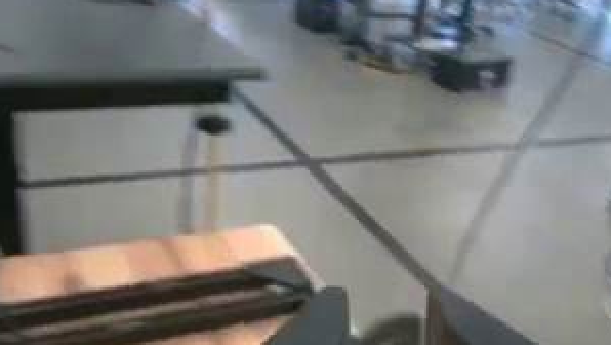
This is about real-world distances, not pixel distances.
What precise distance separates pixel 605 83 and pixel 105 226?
4103mm

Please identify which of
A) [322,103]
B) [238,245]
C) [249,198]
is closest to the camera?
[238,245]

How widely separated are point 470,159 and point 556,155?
57.0 cm

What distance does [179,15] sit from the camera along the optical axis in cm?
126.9

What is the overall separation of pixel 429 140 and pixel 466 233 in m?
1.018

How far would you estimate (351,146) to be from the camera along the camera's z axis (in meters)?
3.478

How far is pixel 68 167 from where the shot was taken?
2.964m

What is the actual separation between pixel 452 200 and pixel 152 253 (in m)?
2.402

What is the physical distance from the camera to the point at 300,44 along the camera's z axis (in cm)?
527.2

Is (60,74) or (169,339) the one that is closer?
(169,339)

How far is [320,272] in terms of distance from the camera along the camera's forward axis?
239.3cm

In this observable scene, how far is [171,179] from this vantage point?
117.18 inches

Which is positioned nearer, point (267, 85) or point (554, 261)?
point (554, 261)

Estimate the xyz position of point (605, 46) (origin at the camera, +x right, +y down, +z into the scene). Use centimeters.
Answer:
(272.8, -114.3, 596.7)

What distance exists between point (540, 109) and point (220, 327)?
4122 mm

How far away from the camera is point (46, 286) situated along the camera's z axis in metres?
0.709

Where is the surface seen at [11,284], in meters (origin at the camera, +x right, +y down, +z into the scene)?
(-0.306, 0.117, 0.706)

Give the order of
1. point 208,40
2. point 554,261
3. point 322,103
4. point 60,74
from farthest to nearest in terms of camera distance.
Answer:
point 322,103 → point 554,261 → point 208,40 → point 60,74

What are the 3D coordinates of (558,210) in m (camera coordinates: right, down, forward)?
(1.183, 0.178, 3.055)

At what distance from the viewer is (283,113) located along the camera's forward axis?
3.818 metres

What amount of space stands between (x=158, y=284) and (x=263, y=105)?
3.261m

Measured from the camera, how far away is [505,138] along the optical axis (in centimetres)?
384.5

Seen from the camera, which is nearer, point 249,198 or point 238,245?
point 238,245
